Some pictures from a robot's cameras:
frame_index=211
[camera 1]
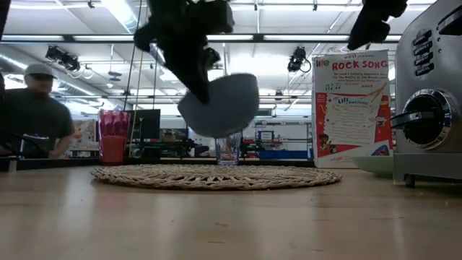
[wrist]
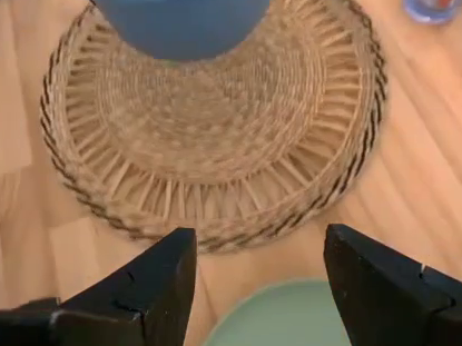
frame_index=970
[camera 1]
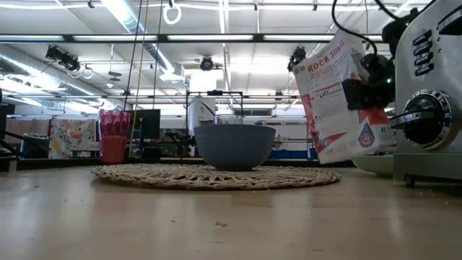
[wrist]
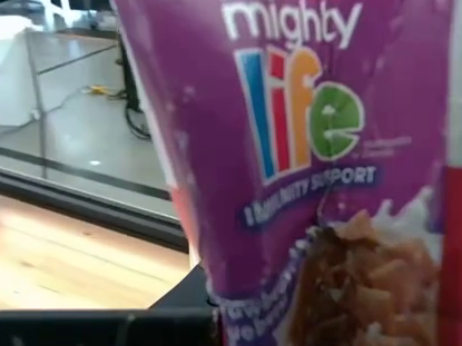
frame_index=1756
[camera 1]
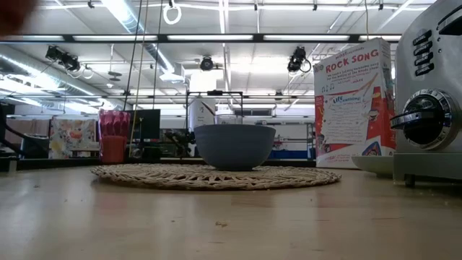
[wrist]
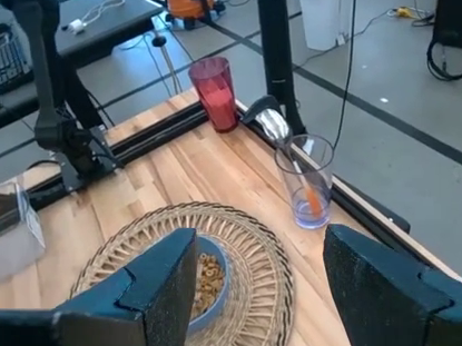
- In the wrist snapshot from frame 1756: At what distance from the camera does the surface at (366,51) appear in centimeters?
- 248.9cm
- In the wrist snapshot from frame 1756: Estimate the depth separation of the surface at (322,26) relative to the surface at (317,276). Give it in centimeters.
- 198.0cm
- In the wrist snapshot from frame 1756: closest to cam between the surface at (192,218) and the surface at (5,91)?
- the surface at (192,218)
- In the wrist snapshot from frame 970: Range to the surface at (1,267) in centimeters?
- 31.7cm
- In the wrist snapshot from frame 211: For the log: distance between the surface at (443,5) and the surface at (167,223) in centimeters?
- 36.4cm
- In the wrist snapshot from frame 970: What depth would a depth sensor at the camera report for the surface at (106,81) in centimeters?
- 306.3cm
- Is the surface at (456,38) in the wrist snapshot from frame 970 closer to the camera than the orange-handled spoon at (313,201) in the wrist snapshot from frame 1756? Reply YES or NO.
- YES
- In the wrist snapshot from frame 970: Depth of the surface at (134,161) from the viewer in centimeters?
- 200.7cm
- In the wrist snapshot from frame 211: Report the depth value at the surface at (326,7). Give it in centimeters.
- 41.9cm
